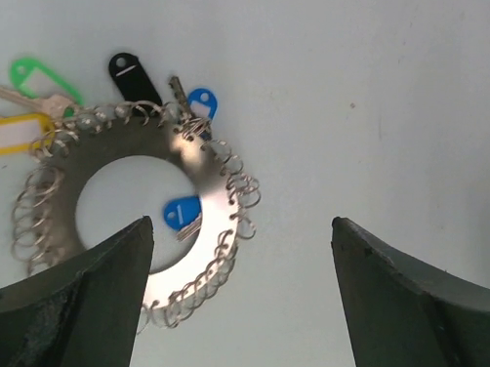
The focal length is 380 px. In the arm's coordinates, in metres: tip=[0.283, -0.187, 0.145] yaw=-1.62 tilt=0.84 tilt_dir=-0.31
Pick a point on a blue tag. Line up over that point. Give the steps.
Blue tag: at (180, 212)
Spot straight below the gripper: (190, 190)
Gap right in the picture ≈ -0.008 m
Gap up in the picture ≈ -0.015 m
Picture right, in the arm's axes = (cos(yaw), sin(yaw)) = (cos(-1.62), sin(-1.62)) = (-0.049, -0.999)
Picture up, in the arm's axes = (-sin(yaw), cos(yaw)) = (0.999, -0.049)
Move = gap right × picture right + gap up × picture up = -0.008 × (-0.049, -0.999) + (-0.015) × (0.999, -0.049) = (-0.015, 0.009) m
Target = tip + move = (0.283, -0.187) + (-0.015, 0.009) = (0.268, -0.178) m
Length of the move = √((-0.015)² + 0.009²) = 0.017 m
Lined up before the move (within 0.02 m)? 0.017 < 0.02, so yes
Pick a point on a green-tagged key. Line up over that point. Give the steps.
Green-tagged key: at (34, 80)
Spot straight below the gripper: (190, 190)
Gap right in the picture ≈ -0.102 m
Gap up in the picture ≈ 0.076 m
Picture right, in the arm's axes = (cos(yaw), sin(yaw)) = (cos(-1.62), sin(-1.62)) = (-0.049, -0.999)
Picture up, in the arm's axes = (-sin(yaw), cos(yaw)) = (0.999, -0.049)
Move = gap right × picture right + gap up × picture up = -0.102 × (-0.049, -0.999) + 0.076 × (0.999, -0.049) = (0.081, 0.098) m
Target = tip + move = (0.283, -0.187) + (0.081, 0.098) = (0.364, -0.089) m
Length of the move = √(0.081² + 0.098²) = 0.127 m
Lined up before the move (within 0.02 m)? 0.127 ≥ 0.02, so no
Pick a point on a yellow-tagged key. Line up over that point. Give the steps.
Yellow-tagged key: at (9, 135)
Spot straight below the gripper: (190, 190)
Gap right in the picture ≈ -0.118 m
Gap up in the picture ≈ 0.041 m
Picture right, in the arm's axes = (cos(yaw), sin(yaw)) = (cos(-1.62), sin(-1.62)) = (-0.049, -0.999)
Picture up, in the arm's axes = (-sin(yaw), cos(yaw)) = (0.999, -0.049)
Move = gap right × picture right + gap up × picture up = -0.118 × (-0.049, -0.999) + 0.041 × (0.999, -0.049) = (0.047, 0.116) m
Target = tip + move = (0.283, -0.187) + (0.047, 0.116) = (0.330, -0.071) m
Length of the move = √(0.047² + 0.116²) = 0.125 m
Lined up before the move (within 0.02 m)? 0.125 ≥ 0.02, so no
